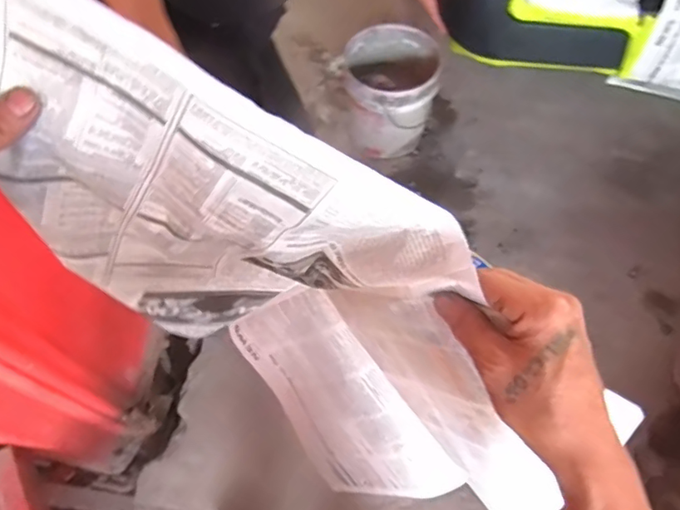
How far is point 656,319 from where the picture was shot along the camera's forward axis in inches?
58.45

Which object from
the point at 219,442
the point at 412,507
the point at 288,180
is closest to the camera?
the point at 288,180

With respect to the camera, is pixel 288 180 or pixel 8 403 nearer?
pixel 288 180

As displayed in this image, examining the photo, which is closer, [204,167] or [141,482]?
[204,167]

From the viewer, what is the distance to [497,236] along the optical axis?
5.274 ft

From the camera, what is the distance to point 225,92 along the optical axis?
11.38 inches

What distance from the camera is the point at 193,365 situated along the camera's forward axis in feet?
4.75

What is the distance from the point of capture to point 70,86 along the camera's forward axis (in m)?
0.32

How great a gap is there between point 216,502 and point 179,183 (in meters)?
1.20

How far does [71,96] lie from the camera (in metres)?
0.33

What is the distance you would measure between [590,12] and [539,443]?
1.07 metres

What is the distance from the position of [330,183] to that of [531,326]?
5.78 inches

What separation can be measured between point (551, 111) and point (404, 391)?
4.738 feet

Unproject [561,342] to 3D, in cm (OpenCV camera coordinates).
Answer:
(12.6, 5.0, 30.5)

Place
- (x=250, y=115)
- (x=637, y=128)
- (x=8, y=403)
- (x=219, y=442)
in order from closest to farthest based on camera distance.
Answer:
1. (x=250, y=115)
2. (x=8, y=403)
3. (x=219, y=442)
4. (x=637, y=128)

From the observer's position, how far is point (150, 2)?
0.71 m

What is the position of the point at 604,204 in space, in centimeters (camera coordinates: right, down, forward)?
(84.5, -16.1, 170.4)

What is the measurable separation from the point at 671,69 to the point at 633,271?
2.052 feet

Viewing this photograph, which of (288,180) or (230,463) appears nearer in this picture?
(288,180)

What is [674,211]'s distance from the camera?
1.62 metres

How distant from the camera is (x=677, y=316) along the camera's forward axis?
4.707ft

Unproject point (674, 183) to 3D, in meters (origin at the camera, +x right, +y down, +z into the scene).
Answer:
(1.025, -0.218, 1.635)

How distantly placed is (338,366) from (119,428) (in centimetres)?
83.5
